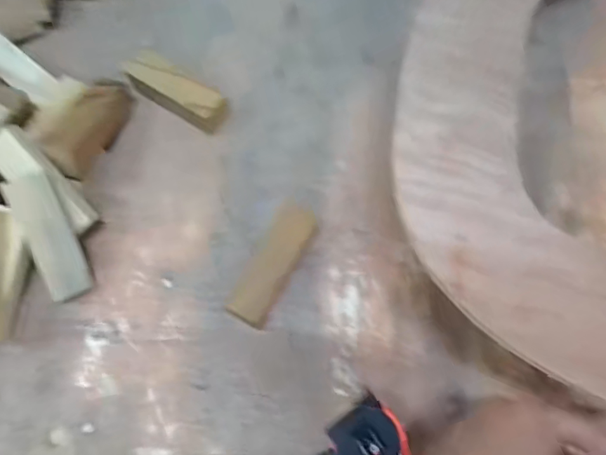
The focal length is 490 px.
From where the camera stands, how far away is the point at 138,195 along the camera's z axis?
0.550 metres

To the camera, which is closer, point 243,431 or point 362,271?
point 243,431

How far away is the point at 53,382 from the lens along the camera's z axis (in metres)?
0.478

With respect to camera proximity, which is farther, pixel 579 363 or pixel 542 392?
pixel 542 392

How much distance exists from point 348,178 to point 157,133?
22.7 cm

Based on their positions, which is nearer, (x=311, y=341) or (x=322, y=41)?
(x=311, y=341)

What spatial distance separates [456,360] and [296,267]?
0.183 meters

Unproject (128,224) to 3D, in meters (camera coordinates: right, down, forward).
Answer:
(-0.196, -0.004, 0.541)

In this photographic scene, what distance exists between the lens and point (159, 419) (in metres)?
0.468

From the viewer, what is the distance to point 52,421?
465mm

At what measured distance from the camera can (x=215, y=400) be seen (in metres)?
0.477

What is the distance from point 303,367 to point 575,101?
1.457 feet

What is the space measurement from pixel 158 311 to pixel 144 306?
0.053ft

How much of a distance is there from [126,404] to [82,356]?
68 mm

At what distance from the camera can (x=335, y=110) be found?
0.602 metres

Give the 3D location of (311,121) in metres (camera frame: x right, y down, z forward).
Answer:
(0.010, -0.128, 0.598)

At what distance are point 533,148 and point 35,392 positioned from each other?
58.9 centimetres

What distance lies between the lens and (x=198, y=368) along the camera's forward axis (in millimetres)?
488

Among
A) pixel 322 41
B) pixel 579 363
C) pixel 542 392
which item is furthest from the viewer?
pixel 322 41

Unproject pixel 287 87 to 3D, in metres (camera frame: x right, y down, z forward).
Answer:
(-0.021, -0.179, 0.627)

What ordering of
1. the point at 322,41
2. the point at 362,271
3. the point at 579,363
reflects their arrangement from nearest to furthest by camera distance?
1. the point at 579,363
2. the point at 362,271
3. the point at 322,41

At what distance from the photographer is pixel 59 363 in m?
0.485

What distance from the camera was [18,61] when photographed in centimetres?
58.5
